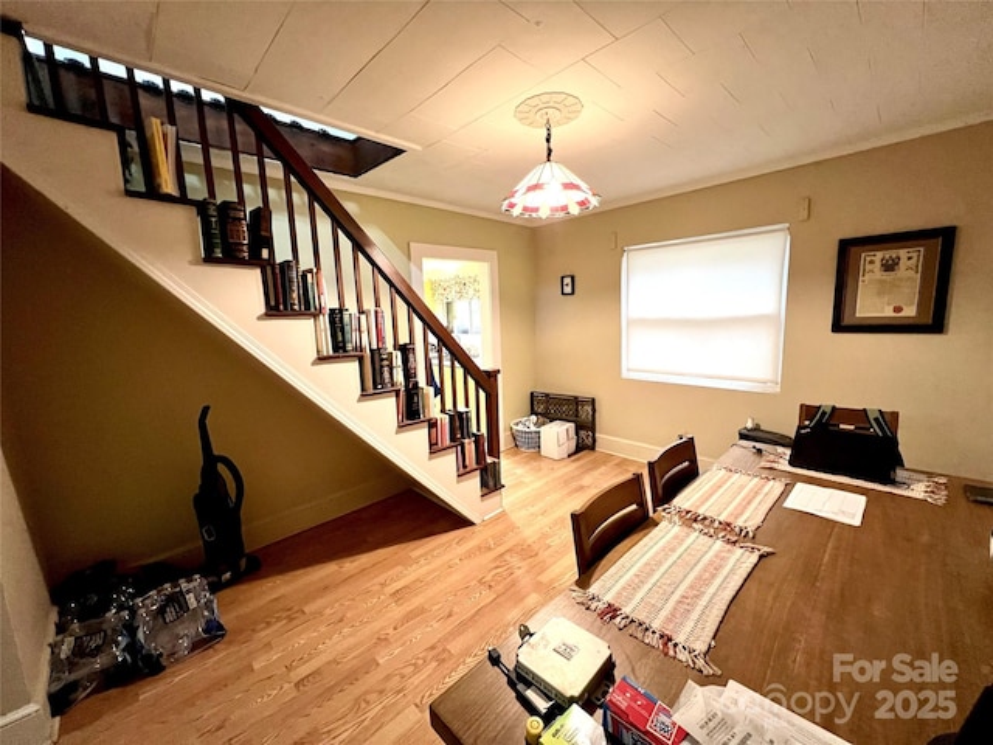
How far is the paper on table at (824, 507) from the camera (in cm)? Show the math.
Endpoints: (788, 494), (864, 512)
Physical size ≈ 26.4 cm
Size in the image = √((864 - 788)² + (512 - 494)²) = 78 px
Focal length ≈ 380 px
Depth = focal length × physical size / size in the image = 380 × 26.4 / 78 = 128.6 cm
